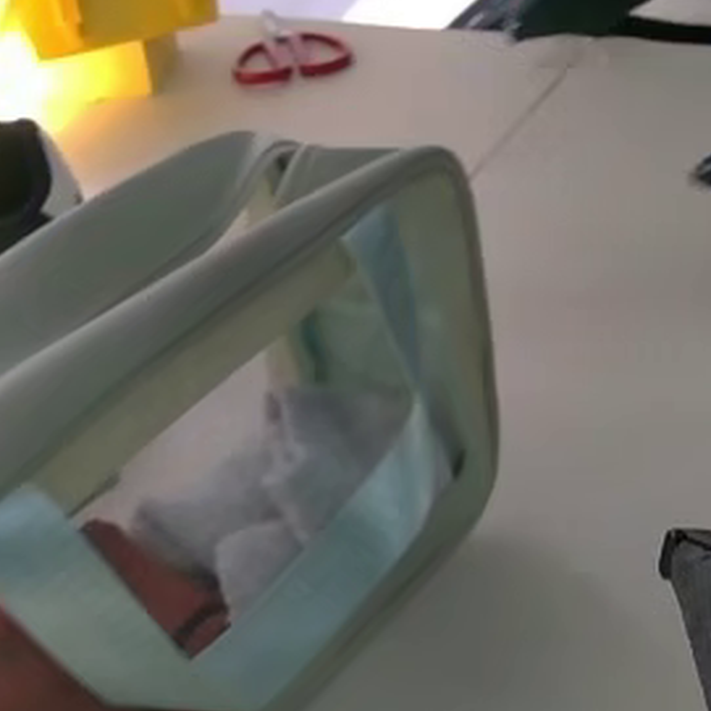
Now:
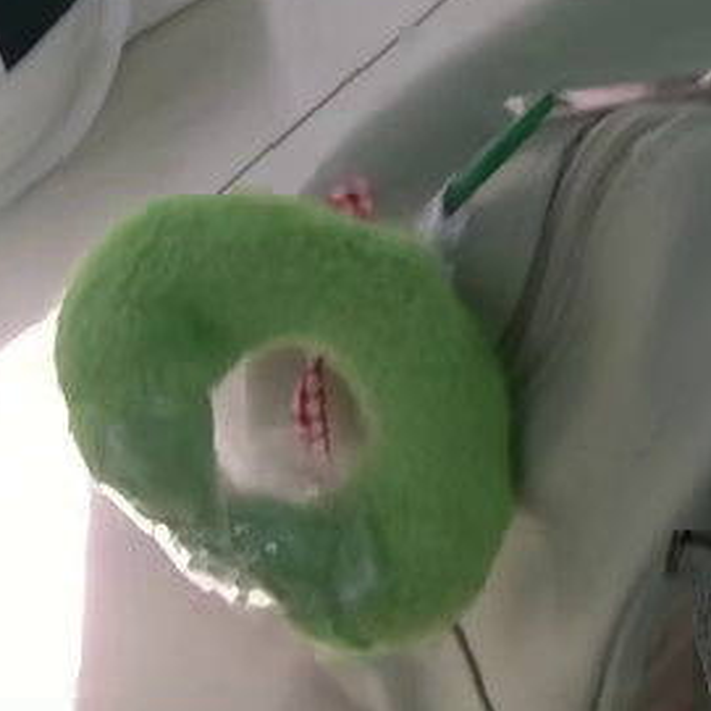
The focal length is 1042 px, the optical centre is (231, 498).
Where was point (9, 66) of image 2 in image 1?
out of view
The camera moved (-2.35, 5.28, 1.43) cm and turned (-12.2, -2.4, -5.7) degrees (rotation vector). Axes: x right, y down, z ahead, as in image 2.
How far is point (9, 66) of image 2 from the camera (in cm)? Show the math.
Match in image 1: out of view, so can't triangulate
Depth by eye ≈ 38.1 cm
